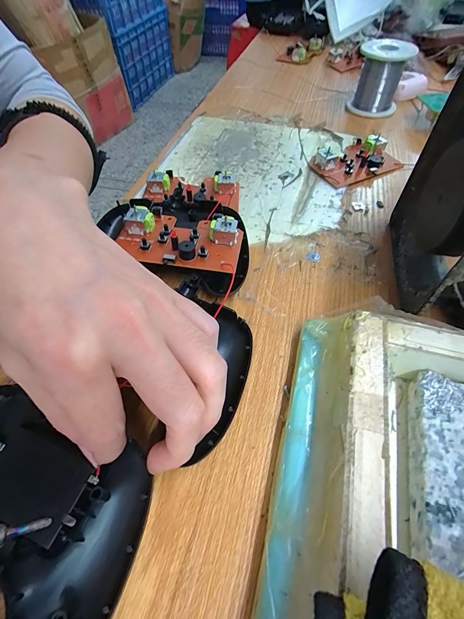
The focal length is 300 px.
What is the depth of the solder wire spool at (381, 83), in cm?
37.2
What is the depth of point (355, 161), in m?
0.301
